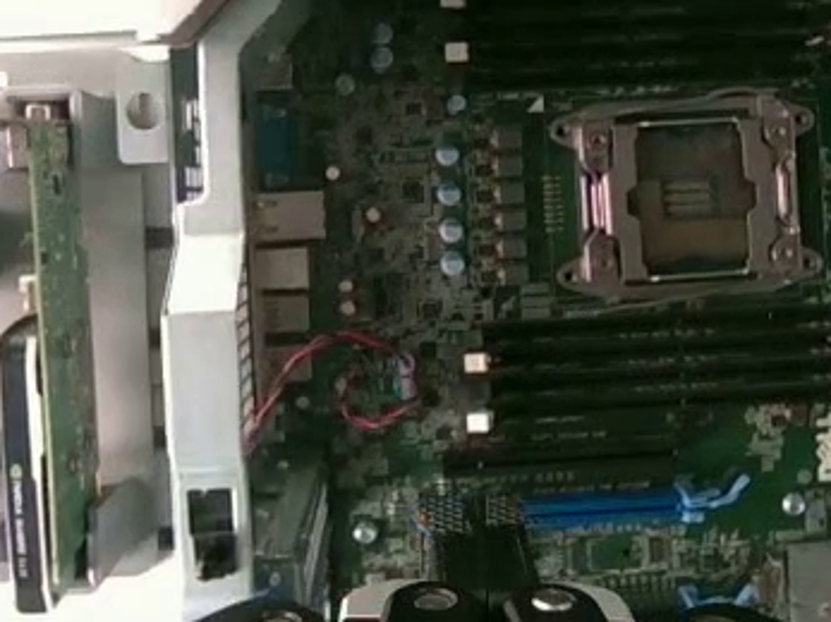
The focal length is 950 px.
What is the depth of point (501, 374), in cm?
35.4
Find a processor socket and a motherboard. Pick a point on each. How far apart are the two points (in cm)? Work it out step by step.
Processor socket: at (686, 180), depth ≈ 36.1 cm
Motherboard: at (602, 228), depth ≈ 35.6 cm
Difference in the image plane ≈ 3.8 cm
Depth difference = 36.1 - 35.6 = 0.5 cm
Total distance = √(difference in the image plane² + depth difference²) = √(3.8² + 0.5²) = 3.8 cm
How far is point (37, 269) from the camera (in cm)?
29.1
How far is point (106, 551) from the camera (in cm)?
33.7
